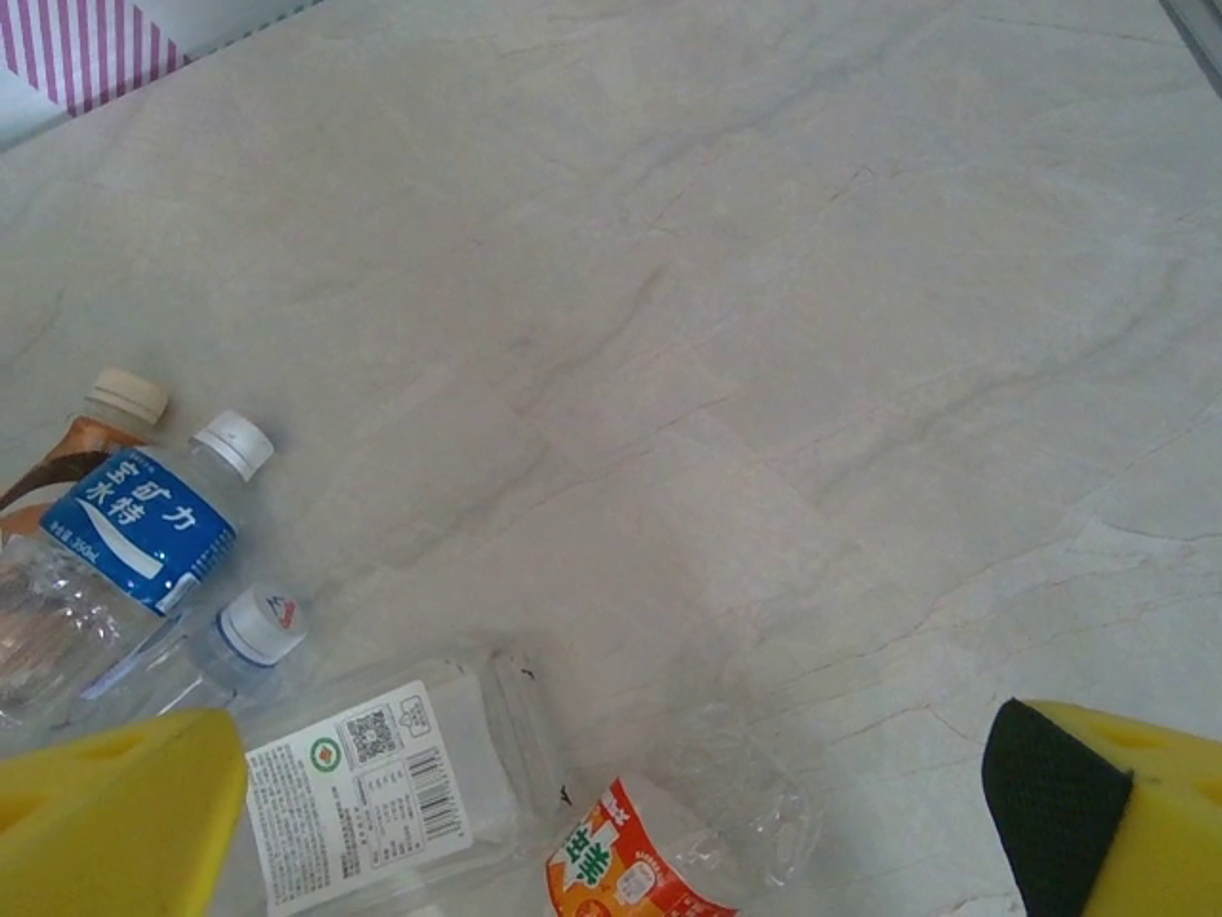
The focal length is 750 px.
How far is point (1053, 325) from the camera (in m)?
0.30
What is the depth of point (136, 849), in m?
0.07
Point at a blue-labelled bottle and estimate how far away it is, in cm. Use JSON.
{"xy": [146, 526], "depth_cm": 30.9}
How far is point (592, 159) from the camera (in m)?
0.37
